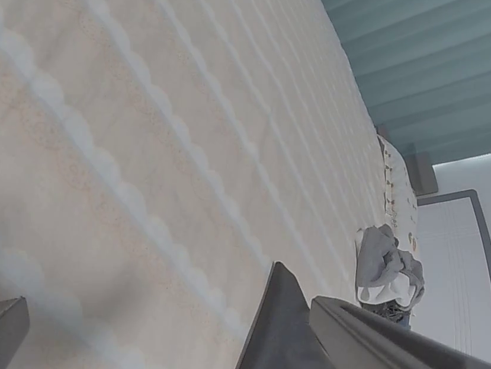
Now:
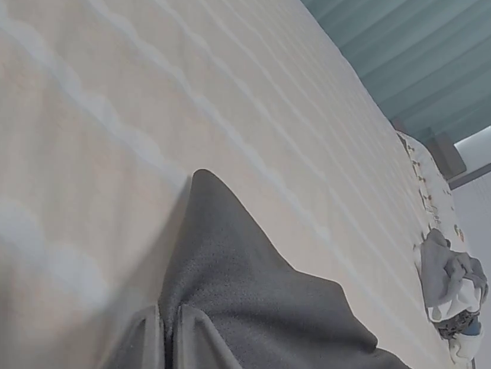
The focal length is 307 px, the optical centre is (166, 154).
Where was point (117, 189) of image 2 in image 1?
[66, 19]
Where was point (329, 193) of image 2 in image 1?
[270, 125]
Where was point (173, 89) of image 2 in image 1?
out of view
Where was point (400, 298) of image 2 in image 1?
[326, 256]
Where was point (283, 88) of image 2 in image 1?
[252, 29]
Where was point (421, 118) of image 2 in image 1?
[407, 132]
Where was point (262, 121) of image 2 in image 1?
[216, 38]
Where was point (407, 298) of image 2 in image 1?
[335, 262]
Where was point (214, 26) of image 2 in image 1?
out of view
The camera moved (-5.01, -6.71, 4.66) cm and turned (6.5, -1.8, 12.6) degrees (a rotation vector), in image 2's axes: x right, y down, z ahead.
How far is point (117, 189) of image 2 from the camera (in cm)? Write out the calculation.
Match in image 1: (66, 19)
Lens distortion: too large to triangulate
Depth by eye ≈ 14.6 cm
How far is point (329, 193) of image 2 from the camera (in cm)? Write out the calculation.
Match in image 1: (270, 125)
Lens distortion: too large to triangulate
Depth by eye ≈ 32.1 cm
